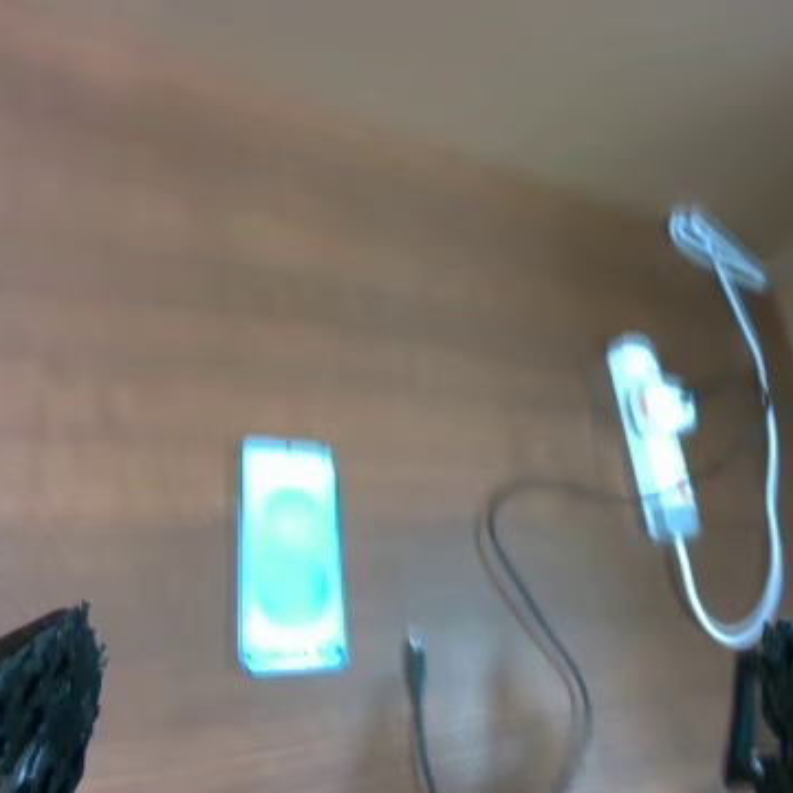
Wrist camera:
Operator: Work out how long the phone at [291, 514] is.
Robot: 6.1 inches
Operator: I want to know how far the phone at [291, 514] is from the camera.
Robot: 19.2 inches
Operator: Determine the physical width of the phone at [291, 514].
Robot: 2.8 inches
